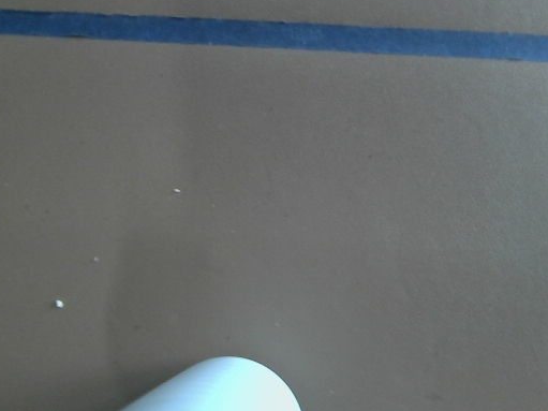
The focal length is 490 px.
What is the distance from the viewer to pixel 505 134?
7.44 inches

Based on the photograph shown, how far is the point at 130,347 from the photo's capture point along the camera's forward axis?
19.1cm

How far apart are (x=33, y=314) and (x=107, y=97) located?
0.09 meters

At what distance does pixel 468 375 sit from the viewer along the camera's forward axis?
0.630 feet

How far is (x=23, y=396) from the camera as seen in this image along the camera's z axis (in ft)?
0.63

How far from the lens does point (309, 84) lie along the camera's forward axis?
188mm

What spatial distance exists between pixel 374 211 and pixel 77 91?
4.79 inches

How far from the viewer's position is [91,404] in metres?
0.19

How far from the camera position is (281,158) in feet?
0.62

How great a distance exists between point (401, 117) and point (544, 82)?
2.16 inches

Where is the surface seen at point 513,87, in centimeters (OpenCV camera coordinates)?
(9.0, -4.4, 18.8)

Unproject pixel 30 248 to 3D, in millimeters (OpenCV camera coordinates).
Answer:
(-94, 17, 190)

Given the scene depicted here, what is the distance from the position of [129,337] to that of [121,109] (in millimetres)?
88

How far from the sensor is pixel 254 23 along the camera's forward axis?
7.37 inches

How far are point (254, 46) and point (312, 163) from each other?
0.160ft

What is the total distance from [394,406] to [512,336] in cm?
5.3

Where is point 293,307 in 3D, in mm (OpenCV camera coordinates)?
(7, 40, 191)

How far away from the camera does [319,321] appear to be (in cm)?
19.1
